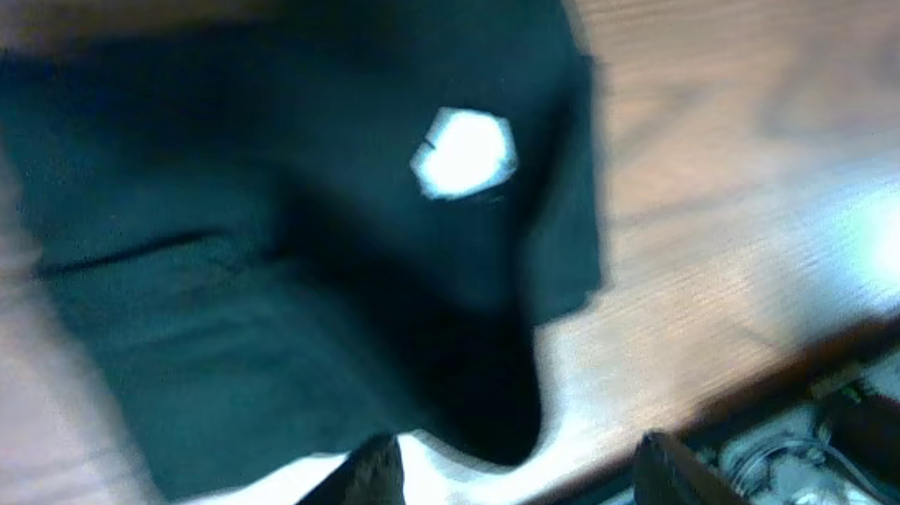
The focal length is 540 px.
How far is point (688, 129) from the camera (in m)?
0.282
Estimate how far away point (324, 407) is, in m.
0.247
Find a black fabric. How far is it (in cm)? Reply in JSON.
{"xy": [303, 308], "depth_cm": 23.2}
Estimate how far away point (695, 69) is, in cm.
27.4
